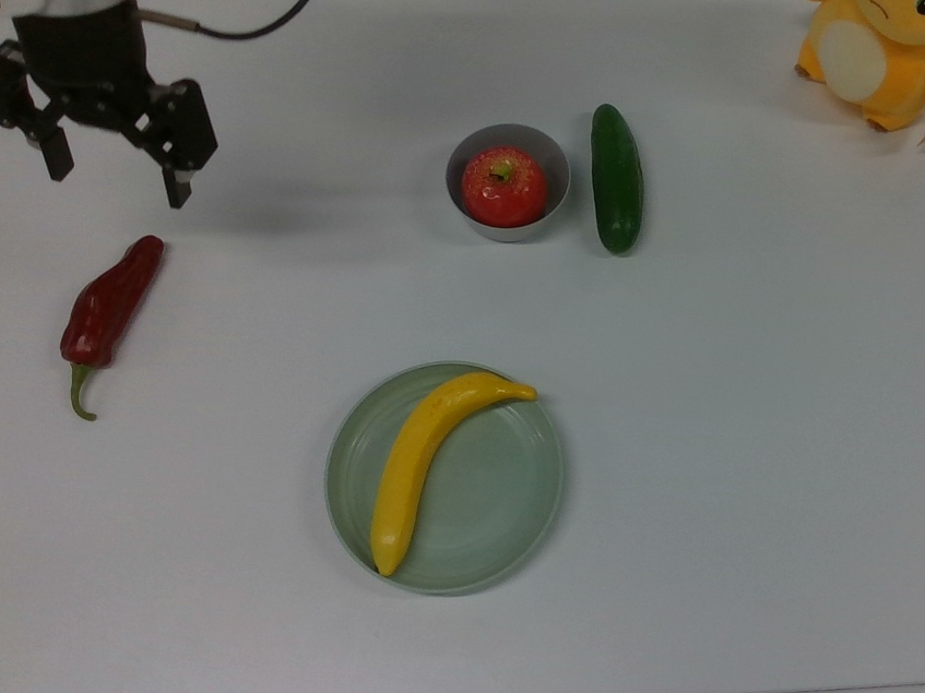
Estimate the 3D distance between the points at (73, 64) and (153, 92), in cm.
5.4
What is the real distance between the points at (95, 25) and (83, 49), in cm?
1.8
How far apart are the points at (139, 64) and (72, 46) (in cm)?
4.6
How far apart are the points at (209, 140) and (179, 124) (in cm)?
3.3
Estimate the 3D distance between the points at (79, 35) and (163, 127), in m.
0.10
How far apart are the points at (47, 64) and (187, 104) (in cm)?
8.5
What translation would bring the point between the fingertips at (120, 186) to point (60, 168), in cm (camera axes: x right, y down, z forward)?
-4.1, -1.2, -0.8
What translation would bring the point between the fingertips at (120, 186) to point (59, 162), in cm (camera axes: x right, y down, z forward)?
-4.1, -1.7, -1.0
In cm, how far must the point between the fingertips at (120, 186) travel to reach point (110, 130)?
6.5
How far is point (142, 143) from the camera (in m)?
0.68
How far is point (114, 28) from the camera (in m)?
0.61
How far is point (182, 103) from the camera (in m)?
0.66
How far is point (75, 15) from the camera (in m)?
0.61
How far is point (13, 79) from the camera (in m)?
0.67
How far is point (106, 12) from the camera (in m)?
0.63
